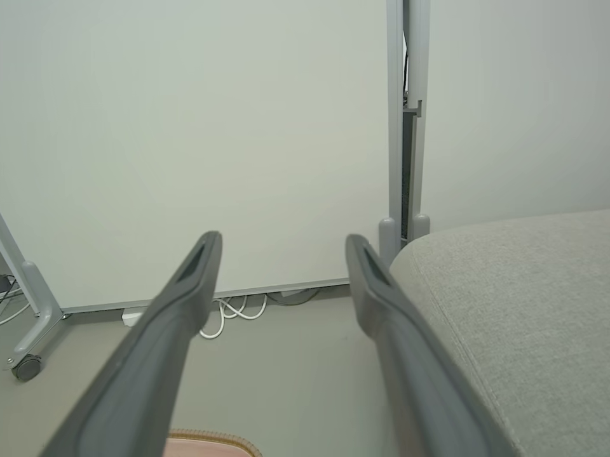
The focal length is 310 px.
Depth estimate for the spot at x=130, y=309, please. Round it. About 0.90 m
Can you measure the spot at x=401, y=20 to the spot at x=454, y=231? Round it. About 0.41 m
Out of the spot at x=514, y=324 and the spot at x=401, y=20, which one is the farther away? The spot at x=401, y=20
